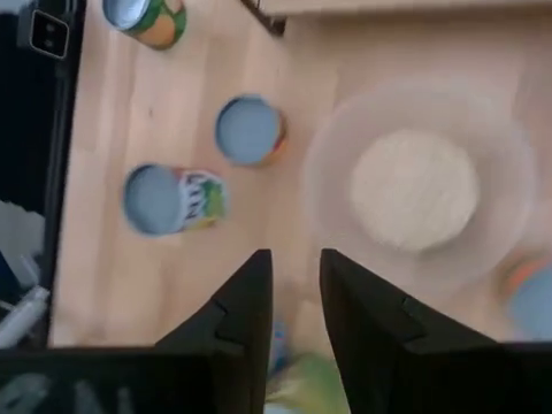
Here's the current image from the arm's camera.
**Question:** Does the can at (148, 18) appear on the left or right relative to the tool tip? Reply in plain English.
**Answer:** Left.

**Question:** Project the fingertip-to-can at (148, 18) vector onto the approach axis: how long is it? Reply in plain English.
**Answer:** 30.1 cm or so.

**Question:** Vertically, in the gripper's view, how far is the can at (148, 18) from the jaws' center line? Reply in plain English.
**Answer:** Estimate: 9.7 cm up.

